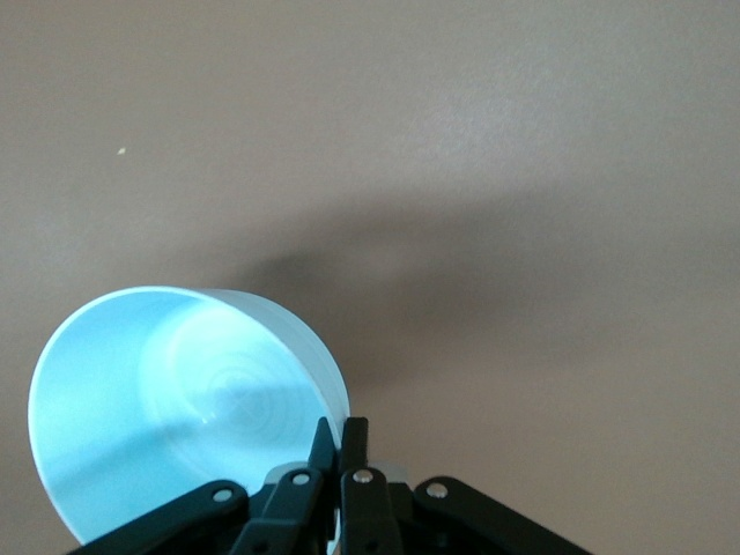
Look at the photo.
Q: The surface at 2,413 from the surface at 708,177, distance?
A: 56.2 cm
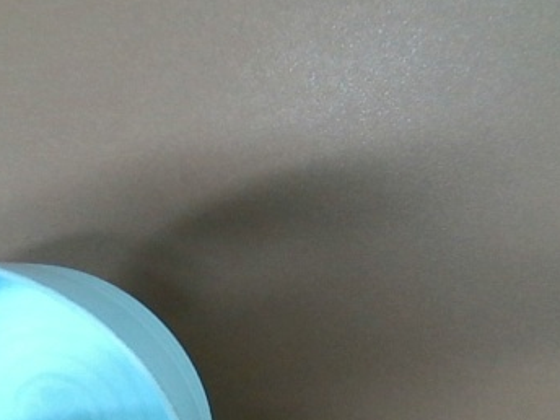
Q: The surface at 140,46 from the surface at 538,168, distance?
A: 14.5 cm
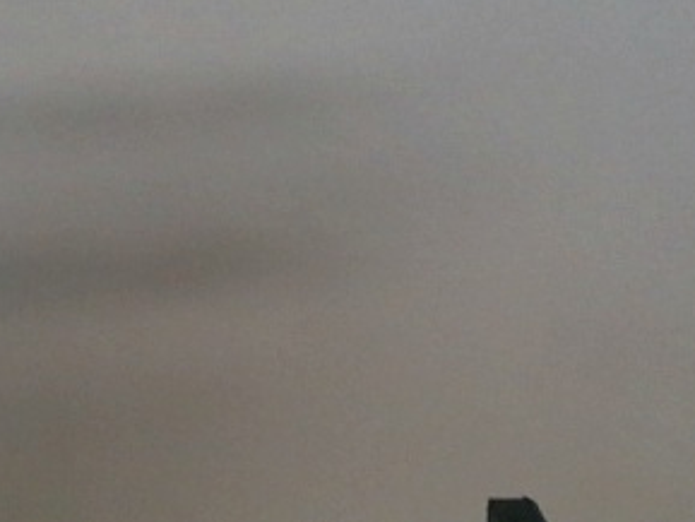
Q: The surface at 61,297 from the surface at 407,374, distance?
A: 24.2 cm
